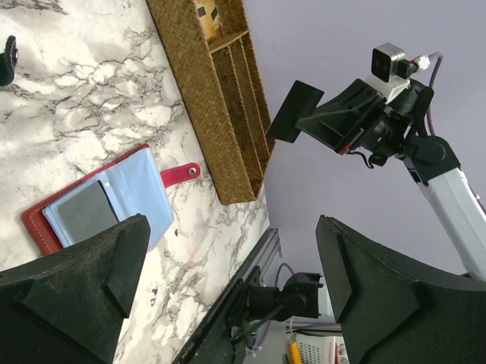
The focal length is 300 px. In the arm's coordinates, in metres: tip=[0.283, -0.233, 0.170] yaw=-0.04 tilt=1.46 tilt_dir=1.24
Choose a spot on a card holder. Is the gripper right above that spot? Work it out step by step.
Card holder: pixel (130, 198)
Where the gripper would land: (16, 243)
Offset right in the image ≈ 0.085 m
Offset up in the image ≈ 0.060 m
Image right, in the arm's axes = (cos(yaw), sin(yaw)) = (cos(-0.04), sin(-0.04)) = (0.999, -0.040)
Image up, in the arm's axes = (-sin(yaw), cos(yaw)) = (0.040, 0.999)
Move = offset right × image right + offset up × image up = 0.085 × (0.999, -0.040) + 0.060 × (0.040, 0.999) = (0.087, 0.057) m
Goal = tip + move = (0.283, -0.233) + (0.087, 0.057) = (0.370, -0.176) m
Distance to move = √(0.087² + 0.057²) = 0.104 m
Lined up (within 0.02 m)? 0.104 ≥ 0.02, so no
